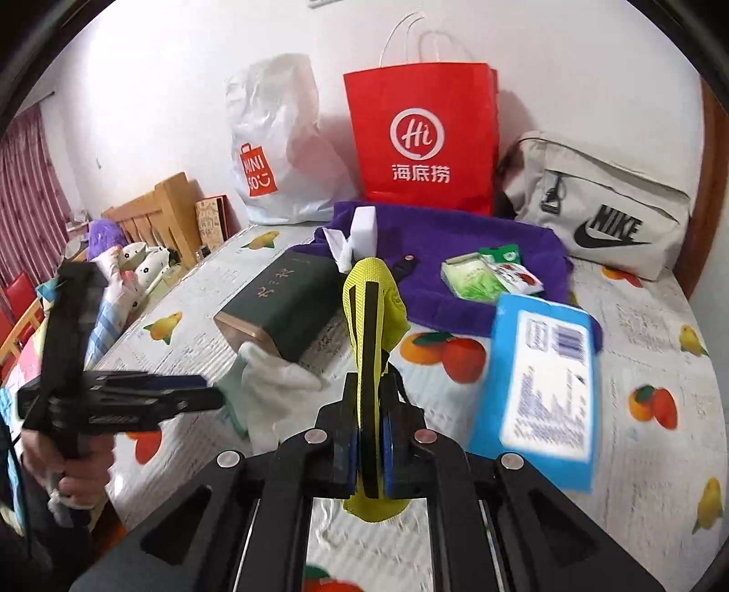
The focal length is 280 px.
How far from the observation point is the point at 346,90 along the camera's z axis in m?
0.351

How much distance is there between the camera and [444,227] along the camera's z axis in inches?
16.37

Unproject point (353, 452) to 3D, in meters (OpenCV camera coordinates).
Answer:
(-0.005, 0.040, 0.071)

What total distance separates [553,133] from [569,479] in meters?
0.424

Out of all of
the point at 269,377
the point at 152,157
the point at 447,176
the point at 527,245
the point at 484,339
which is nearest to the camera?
the point at 269,377

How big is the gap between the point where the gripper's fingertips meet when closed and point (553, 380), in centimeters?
12.6

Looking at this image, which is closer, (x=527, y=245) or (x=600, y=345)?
(x=600, y=345)

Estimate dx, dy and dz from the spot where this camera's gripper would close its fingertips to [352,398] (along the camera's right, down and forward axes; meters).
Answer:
(-0.007, -0.005, -0.033)

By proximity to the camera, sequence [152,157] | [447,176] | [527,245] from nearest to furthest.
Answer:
[527,245]
[447,176]
[152,157]

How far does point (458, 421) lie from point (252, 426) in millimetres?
173

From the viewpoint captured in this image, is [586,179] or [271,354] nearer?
[271,354]

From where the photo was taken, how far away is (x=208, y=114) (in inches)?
22.74

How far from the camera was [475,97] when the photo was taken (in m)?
0.284

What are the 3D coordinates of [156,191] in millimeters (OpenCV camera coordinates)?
(-755, -418, 708)

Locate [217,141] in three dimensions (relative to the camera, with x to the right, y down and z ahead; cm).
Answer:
(-46.2, -50.6, 63.9)

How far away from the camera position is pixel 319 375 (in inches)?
10.17

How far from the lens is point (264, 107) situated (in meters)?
0.345

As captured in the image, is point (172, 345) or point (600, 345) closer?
point (600, 345)

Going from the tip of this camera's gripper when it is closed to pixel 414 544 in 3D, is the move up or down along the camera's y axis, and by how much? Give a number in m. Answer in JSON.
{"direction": "down", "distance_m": 0.122}

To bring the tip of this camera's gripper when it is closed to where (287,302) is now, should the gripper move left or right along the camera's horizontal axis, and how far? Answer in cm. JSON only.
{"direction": "left", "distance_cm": 7.6}

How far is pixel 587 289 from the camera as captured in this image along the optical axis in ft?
0.969

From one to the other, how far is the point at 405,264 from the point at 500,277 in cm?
12.6

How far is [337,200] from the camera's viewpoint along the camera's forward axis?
1.571 ft

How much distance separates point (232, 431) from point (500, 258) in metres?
0.368

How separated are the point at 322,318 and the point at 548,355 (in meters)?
0.218

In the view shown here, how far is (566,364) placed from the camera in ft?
0.532

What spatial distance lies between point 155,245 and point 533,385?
1522 mm
